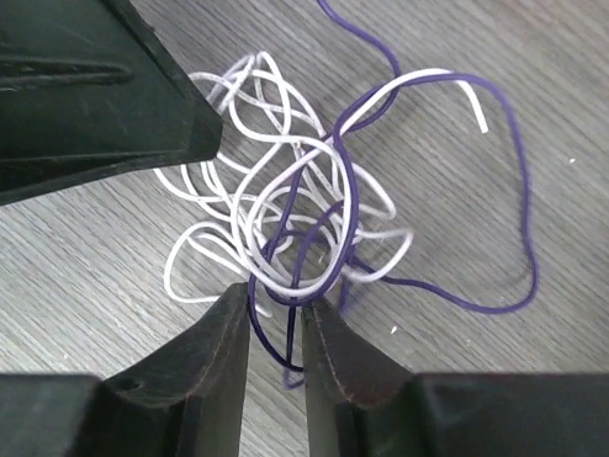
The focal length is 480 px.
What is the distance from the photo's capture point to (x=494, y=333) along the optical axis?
0.161 meters

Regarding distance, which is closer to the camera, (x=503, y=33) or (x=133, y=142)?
(x=133, y=142)

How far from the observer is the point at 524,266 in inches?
6.25

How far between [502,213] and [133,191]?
0.124m

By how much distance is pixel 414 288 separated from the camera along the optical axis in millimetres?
162

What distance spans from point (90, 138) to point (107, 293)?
3.07 inches

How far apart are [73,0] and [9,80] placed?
21mm

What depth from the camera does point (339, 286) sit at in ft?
0.535

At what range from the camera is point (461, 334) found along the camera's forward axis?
0.531 ft

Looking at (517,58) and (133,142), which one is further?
(517,58)

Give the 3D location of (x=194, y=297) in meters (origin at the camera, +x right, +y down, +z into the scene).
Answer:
(-0.039, 0.024, 0.168)

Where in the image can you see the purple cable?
[524, 211]

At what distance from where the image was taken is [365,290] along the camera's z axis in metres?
0.163

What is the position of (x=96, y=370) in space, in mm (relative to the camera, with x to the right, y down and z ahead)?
(-77, 52, 173)

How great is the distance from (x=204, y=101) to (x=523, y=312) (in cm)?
12.0

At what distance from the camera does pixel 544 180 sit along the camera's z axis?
156 millimetres

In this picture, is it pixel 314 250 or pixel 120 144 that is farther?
pixel 314 250

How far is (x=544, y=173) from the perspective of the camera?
6.14 inches
